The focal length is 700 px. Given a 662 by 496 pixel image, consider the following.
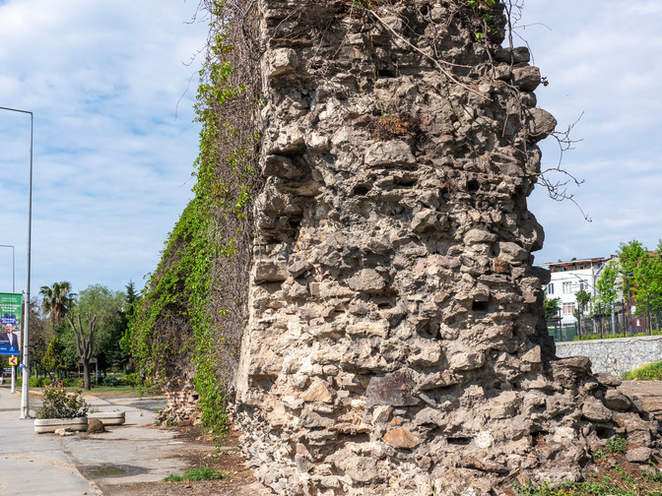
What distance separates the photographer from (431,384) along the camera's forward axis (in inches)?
263

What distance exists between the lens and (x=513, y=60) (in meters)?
8.00

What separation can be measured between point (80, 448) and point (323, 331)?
11.6 m

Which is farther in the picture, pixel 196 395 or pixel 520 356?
pixel 196 395

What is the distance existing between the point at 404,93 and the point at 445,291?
2153 mm

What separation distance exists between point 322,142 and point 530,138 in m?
2.28

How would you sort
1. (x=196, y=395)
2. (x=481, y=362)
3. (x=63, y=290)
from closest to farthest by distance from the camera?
(x=481, y=362) < (x=196, y=395) < (x=63, y=290)

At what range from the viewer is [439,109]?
745 centimetres

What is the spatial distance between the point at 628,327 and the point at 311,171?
2756cm

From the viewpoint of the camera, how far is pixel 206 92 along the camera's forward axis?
36.9 ft

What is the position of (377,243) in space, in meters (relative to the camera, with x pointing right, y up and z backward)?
(0.46, 0.05, -7.05)

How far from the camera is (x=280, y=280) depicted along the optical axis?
8.78m

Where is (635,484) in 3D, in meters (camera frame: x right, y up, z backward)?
(2.67, -2.08, -6.40)

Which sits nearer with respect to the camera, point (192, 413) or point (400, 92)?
point (400, 92)

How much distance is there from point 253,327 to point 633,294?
42.2 meters

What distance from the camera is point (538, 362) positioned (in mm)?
6952

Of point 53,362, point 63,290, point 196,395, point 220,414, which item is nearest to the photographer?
point 220,414

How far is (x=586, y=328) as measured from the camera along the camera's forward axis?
115 feet

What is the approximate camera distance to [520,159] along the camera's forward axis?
7654mm

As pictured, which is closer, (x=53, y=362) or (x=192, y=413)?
(x=192, y=413)

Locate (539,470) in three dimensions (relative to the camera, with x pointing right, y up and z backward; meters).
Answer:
(1.85, -1.99, -6.45)

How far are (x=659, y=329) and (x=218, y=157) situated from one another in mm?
25619

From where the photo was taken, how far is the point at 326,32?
7660 mm
